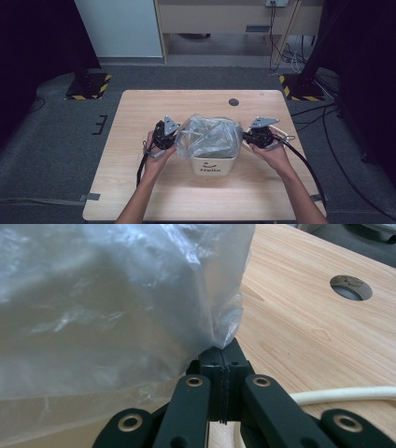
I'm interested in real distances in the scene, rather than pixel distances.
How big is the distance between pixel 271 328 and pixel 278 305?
0.127 feet

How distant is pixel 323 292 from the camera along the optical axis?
255 millimetres

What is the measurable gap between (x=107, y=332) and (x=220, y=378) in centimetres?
5.2

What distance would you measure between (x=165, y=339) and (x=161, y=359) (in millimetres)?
11

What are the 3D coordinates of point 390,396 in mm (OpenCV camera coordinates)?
(159, 50, 166)

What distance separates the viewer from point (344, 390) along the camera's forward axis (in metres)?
0.166

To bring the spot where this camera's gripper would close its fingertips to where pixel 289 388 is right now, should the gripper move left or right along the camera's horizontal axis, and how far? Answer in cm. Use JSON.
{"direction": "right", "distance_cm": 7.4}

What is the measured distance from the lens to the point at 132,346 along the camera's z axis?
0.092m

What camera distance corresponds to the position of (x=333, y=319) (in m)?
0.228

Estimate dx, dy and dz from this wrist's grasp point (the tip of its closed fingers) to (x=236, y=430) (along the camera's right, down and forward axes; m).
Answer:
(0.022, 0.068, 0.047)

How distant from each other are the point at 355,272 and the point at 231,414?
306 millimetres

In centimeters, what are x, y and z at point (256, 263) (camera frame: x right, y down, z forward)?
(8.4, -10.3, 28.9)

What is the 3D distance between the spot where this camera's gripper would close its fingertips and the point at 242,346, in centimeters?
10.3

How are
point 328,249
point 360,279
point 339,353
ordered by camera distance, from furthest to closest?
point 328,249 → point 360,279 → point 339,353

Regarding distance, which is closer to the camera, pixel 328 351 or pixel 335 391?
pixel 335 391

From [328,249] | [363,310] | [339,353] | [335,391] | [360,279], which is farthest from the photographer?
[328,249]

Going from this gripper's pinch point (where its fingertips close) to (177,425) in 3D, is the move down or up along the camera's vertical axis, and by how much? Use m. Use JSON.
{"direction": "down", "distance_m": 0.016}

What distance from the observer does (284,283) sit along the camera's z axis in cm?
26.5

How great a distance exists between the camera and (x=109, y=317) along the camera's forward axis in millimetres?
88

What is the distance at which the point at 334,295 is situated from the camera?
251mm

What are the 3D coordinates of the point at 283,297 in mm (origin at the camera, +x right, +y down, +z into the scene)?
(106, -48, 250)

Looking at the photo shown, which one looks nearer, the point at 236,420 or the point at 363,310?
the point at 236,420

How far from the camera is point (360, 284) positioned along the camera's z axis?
26.5 cm

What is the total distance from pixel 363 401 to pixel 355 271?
196mm

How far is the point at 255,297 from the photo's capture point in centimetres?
25.0

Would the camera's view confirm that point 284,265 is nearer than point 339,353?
No

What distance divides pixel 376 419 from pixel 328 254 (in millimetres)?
241
